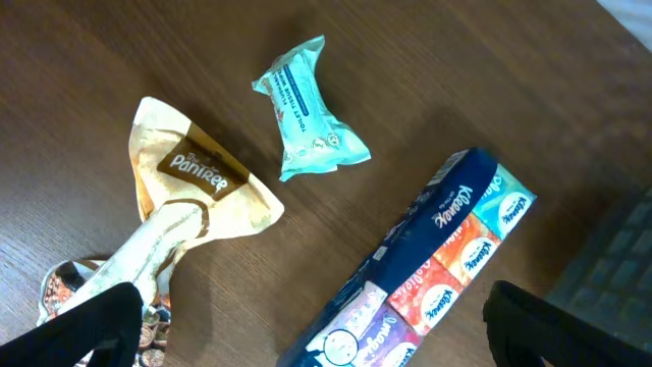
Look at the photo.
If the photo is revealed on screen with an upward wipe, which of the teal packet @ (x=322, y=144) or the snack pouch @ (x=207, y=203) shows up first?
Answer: The snack pouch.
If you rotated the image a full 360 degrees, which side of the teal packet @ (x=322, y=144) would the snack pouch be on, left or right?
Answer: Left.
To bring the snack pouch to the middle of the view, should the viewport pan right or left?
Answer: Left.
